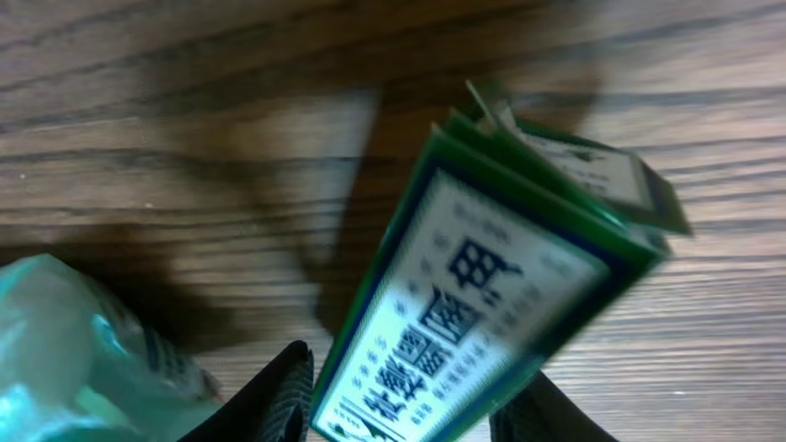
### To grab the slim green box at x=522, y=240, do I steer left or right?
right

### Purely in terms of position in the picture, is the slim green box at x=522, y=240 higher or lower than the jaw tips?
higher

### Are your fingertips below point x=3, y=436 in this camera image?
no

